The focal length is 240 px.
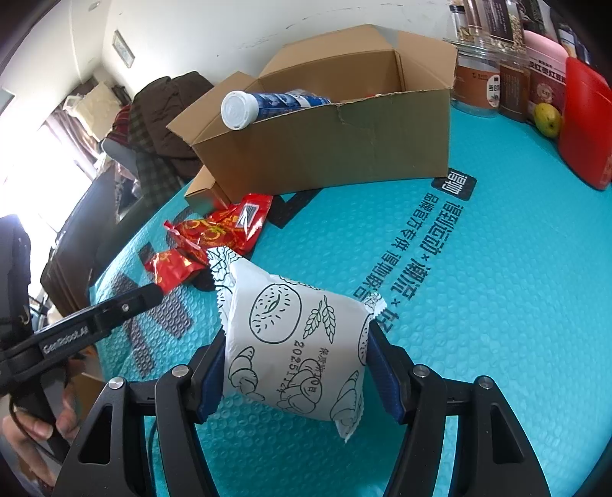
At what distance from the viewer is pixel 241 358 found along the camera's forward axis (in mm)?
86

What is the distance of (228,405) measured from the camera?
0.439 ft

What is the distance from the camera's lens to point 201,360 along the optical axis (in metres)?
0.081

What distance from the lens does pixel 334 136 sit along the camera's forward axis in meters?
0.162

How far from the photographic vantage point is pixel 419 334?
0.123 m

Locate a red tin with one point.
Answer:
(585,122)

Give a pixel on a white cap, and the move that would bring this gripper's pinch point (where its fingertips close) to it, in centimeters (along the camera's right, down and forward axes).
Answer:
(237, 109), offset (-5.0, -15.1, 1.8)

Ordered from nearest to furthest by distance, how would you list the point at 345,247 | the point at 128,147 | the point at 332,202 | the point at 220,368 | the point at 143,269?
1. the point at 220,368
2. the point at 345,247
3. the point at 332,202
4. the point at 143,269
5. the point at 128,147

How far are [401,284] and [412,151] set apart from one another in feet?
0.358

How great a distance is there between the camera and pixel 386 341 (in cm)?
9.4

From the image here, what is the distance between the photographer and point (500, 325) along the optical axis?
0.103 meters

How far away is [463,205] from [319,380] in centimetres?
17.0

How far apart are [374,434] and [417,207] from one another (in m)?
0.165

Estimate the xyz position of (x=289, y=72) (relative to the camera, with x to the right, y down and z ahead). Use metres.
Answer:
(-0.020, -0.302, 0.289)

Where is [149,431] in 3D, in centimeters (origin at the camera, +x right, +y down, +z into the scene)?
(-13.2, 14.8, 13.1)

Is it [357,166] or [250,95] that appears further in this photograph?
[357,166]

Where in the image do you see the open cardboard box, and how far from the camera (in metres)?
(325,153), 0.178 metres

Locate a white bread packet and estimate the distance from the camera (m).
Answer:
(295,344), 0.092 m

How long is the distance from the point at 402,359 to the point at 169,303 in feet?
0.692

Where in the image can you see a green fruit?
(547,119)

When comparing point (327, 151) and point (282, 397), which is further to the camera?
point (327, 151)

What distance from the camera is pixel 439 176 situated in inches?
7.00
